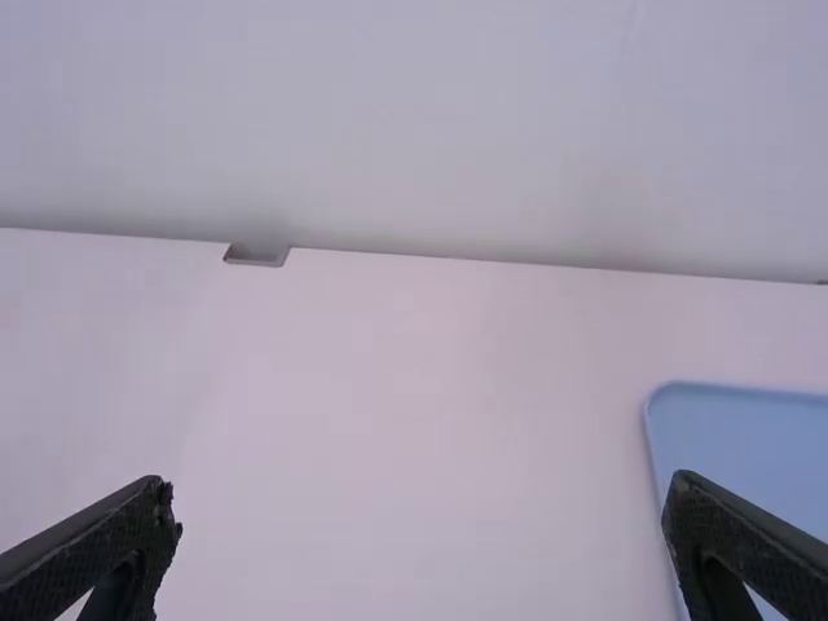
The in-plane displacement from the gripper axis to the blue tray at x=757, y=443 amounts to 24.4 centimetres to the right and 16.7 centimetres down.
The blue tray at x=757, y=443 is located 36.7 centimetres from the end effector's fingertips.
